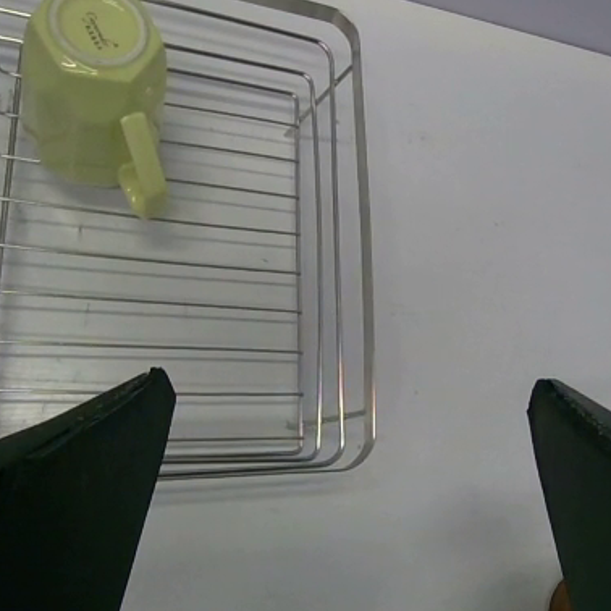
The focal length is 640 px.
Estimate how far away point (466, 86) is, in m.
0.604
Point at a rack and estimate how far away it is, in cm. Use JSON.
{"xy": [18, 293], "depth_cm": 40.4}
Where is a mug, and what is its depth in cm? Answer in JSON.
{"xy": [94, 68], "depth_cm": 32.1}
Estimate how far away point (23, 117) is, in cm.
39.7
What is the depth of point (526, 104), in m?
0.630
